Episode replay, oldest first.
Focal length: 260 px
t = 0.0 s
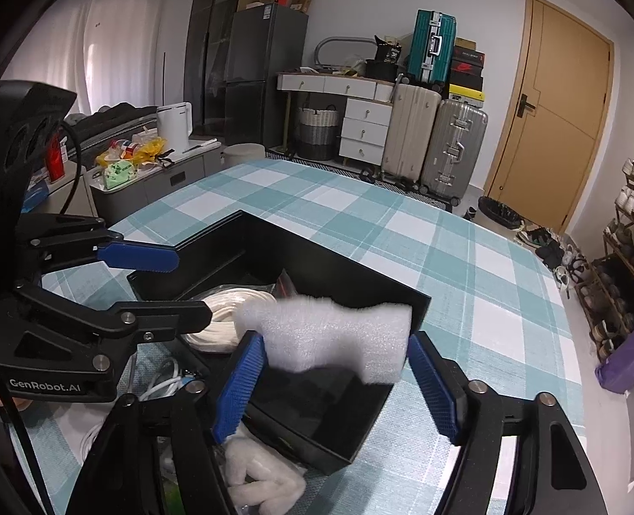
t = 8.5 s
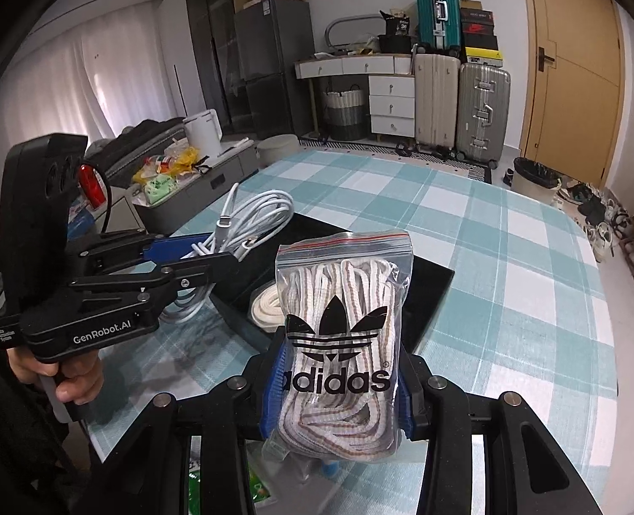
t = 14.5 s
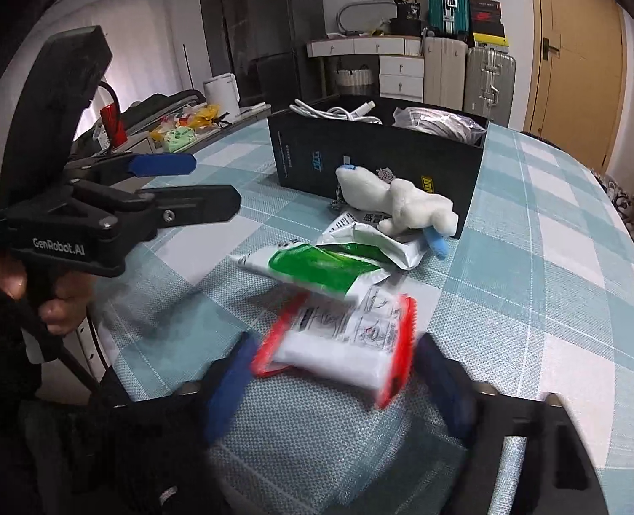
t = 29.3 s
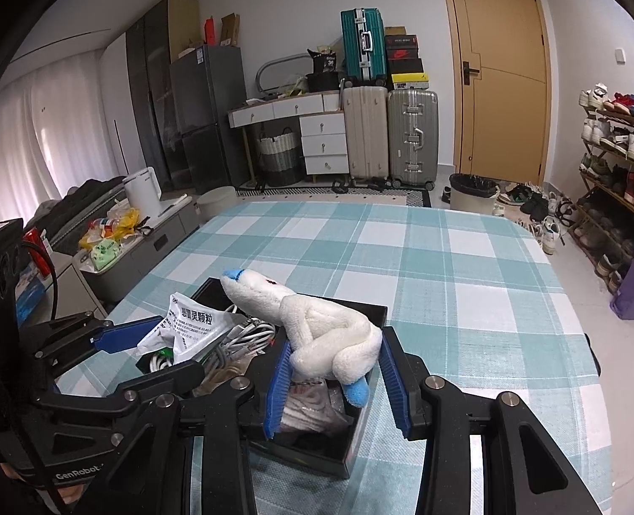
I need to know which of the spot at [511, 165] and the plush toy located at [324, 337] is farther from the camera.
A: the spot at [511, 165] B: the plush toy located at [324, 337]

A

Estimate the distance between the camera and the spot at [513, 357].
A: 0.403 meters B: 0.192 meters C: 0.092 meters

B

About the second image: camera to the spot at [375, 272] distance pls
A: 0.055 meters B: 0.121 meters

B

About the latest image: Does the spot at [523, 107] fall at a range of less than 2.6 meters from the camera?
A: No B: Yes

B

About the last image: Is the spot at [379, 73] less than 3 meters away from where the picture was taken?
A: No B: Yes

B

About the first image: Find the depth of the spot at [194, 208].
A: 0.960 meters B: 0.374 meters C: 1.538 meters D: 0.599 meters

B

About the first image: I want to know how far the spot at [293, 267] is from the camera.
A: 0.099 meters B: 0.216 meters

B

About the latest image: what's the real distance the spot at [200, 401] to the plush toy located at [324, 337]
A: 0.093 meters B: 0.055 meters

B

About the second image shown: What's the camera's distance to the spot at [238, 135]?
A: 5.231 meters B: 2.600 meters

B

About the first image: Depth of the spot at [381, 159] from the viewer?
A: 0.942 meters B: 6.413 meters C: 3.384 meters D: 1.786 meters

D

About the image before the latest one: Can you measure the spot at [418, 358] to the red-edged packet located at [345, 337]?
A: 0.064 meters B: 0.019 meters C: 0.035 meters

C

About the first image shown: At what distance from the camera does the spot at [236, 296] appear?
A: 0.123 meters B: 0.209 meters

B

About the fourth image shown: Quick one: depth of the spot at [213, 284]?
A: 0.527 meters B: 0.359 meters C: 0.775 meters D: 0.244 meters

D

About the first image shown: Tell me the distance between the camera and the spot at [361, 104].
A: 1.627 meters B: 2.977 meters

A

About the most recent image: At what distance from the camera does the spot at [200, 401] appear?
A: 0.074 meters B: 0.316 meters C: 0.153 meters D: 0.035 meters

A

